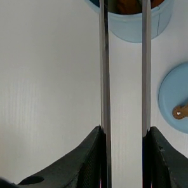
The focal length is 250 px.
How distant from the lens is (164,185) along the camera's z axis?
69 millimetres

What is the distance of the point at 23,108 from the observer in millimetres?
425

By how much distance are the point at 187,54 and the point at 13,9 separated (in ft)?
0.931

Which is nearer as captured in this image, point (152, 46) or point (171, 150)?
point (171, 150)

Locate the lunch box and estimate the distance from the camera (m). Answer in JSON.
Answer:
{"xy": [126, 26], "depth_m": 0.268}

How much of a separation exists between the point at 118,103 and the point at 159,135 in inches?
10.52

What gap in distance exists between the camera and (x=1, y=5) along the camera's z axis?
1.388 ft

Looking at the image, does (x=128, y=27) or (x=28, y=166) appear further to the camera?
(x=28, y=166)

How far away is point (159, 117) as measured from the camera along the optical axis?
37.4 cm

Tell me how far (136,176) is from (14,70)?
0.260m

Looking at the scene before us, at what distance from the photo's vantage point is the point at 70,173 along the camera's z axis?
8.2 centimetres

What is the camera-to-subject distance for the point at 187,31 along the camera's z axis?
14.09 inches

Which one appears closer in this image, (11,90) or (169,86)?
(169,86)

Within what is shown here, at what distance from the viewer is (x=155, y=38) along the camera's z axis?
1.215 ft

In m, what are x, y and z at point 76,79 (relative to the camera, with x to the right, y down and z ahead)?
(-0.026, -0.022, 0.402)

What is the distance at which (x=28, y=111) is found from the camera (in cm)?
42.3

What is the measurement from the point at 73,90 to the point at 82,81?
0.021 metres

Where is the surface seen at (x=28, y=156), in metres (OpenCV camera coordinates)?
(-0.106, 0.103, 0.428)
